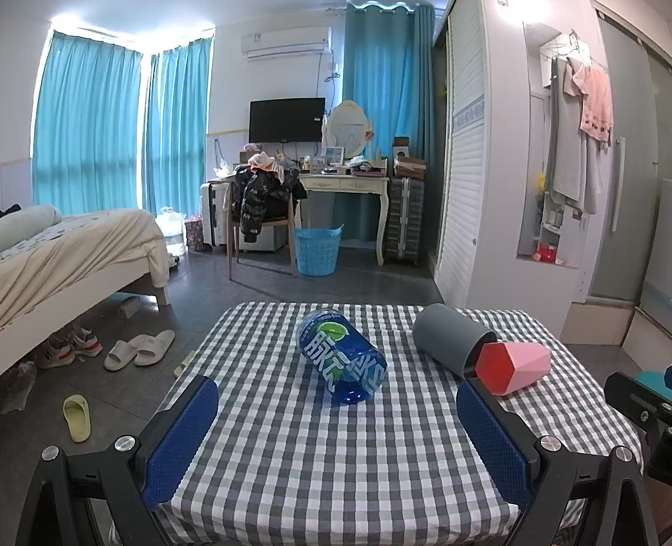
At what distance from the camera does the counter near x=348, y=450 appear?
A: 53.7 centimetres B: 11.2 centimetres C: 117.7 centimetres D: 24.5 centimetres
D
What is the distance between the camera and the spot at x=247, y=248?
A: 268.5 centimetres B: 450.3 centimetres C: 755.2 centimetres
A
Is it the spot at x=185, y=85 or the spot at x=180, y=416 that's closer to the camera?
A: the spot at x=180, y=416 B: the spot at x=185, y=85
A
